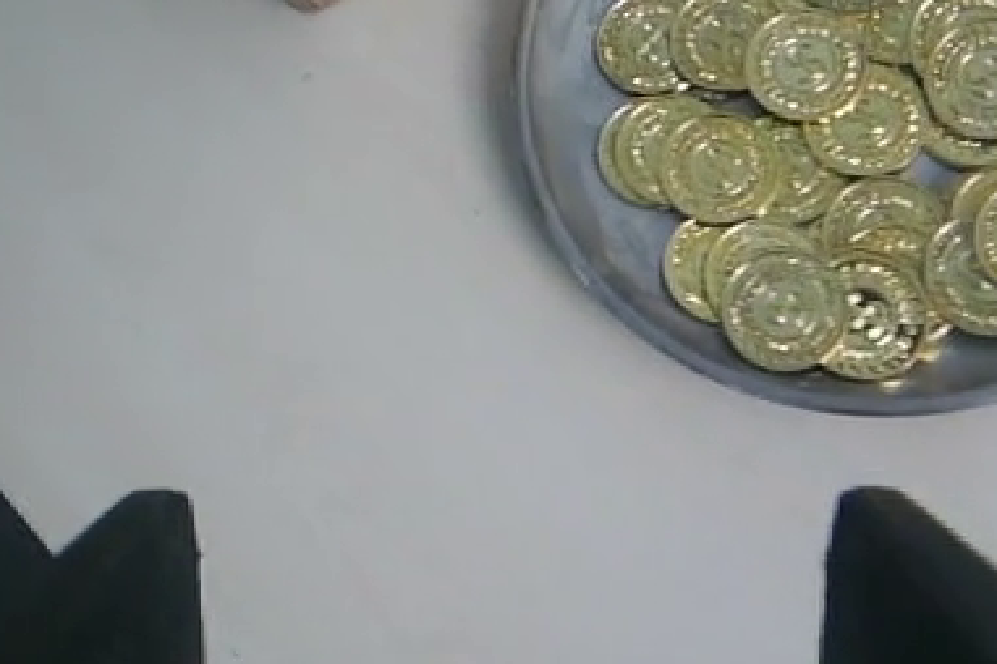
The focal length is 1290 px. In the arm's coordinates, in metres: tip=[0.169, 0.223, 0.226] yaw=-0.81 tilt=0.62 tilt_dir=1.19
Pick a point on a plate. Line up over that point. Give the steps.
Plate: pixel (608, 239)
Where the gripper would land: (738, 523)
Error right in the picture: about -0.036 m
Error up in the picture: about 0.080 m
Picture right, in the arm's axes = (cos(yaw), sin(yaw)) = (cos(-0.81), sin(-0.81)) = (0.689, -0.724)
Picture up, in the arm's axes = (-sin(yaw), cos(yaw)) = (0.724, 0.689)
Move = error right * picture right + error up * picture up = -0.036 * (0.689, -0.724) + 0.080 * (0.724, 0.689) = (0.033, 0.081) m
Target = tip + move = (0.169, 0.223) + (0.033, 0.081) = (0.202, 0.304) m
Distance to move = sqrt(0.033^2 + 0.081^2) = 0.087 m
Lined up before moving (within 0.02 m)? 0.087 >= 0.02, so no
